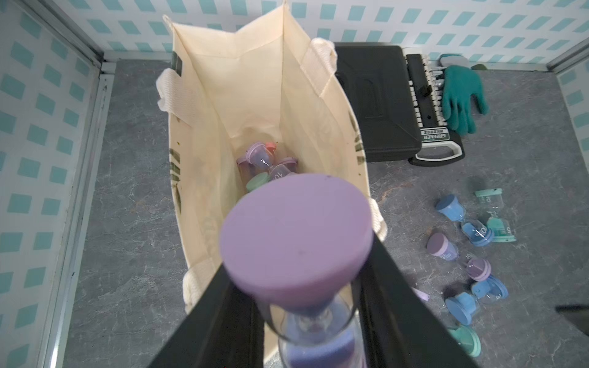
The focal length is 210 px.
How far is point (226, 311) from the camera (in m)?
0.06
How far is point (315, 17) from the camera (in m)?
0.42
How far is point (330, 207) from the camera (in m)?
0.07
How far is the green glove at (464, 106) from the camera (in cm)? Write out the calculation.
Physical span ≈ 16.4 cm
Edges: (453, 65), (472, 133)
Span in the image = √((472 - 453)² + (133 - 65)²) = 71 px
Depth = focal length × physical span / span in the image = 210 × 16.4 / 71 = 48.5 cm
